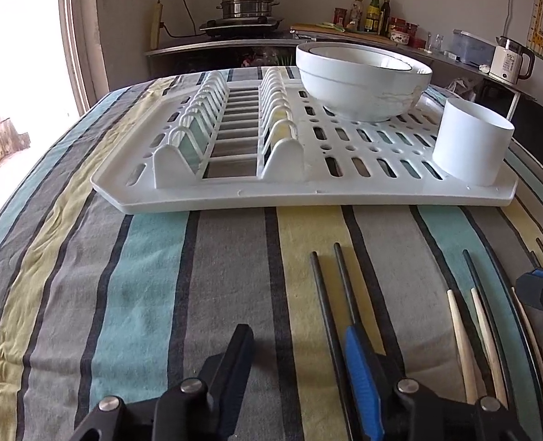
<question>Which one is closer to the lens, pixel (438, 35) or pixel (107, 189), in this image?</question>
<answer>pixel (107, 189)</answer>
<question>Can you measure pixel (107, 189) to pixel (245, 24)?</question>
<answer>112.8 cm</answer>
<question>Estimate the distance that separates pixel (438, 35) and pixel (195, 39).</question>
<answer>120.1 cm</answer>
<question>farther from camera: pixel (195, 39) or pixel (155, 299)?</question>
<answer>pixel (195, 39)</answer>
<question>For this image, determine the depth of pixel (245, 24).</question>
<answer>97.9 cm</answer>
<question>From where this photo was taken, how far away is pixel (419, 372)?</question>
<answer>10.5 cm</answer>
